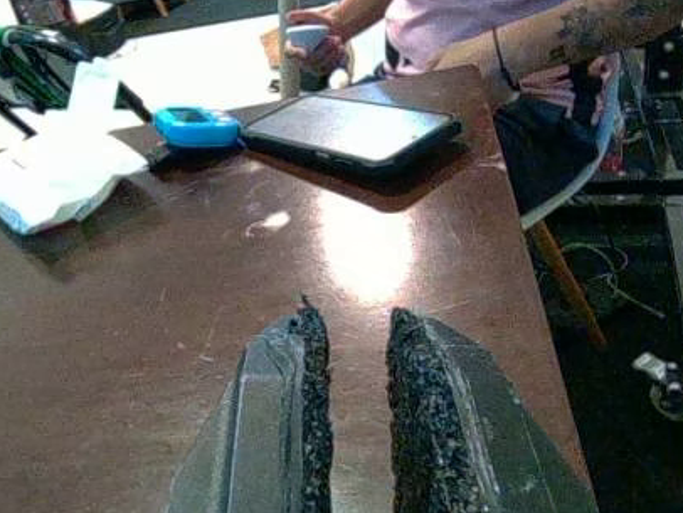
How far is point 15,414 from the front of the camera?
0.306 metres

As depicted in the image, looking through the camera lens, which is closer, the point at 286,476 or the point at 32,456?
the point at 286,476

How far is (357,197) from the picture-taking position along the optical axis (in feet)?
1.350

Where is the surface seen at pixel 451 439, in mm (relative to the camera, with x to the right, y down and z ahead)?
(12, 21, 79)

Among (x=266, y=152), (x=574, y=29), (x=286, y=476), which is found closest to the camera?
(x=286, y=476)

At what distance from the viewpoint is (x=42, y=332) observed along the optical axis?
14.12 inches

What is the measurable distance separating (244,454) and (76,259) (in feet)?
1.241

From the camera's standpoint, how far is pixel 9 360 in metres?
0.343

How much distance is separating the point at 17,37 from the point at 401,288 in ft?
2.934

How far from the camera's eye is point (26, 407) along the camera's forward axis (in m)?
0.308

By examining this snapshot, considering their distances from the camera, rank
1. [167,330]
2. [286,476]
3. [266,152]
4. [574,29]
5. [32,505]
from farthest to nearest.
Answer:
1. [574,29]
2. [266,152]
3. [167,330]
4. [32,505]
5. [286,476]

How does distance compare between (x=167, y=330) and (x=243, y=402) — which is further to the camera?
(x=167, y=330)

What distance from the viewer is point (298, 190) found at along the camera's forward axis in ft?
1.423

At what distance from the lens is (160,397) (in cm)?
29.5

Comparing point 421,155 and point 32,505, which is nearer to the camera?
point 32,505

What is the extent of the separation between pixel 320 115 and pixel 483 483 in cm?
43.9

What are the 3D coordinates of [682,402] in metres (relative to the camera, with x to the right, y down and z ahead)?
(0.494, 0.213, 1.031)

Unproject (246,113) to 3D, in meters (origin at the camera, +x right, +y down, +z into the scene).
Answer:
(-0.078, -0.117, 0.553)

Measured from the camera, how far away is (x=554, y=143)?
2.741 feet

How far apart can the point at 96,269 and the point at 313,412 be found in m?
0.352

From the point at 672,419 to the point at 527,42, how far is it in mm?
626

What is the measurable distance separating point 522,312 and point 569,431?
0.068 metres

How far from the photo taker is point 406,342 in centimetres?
10.5
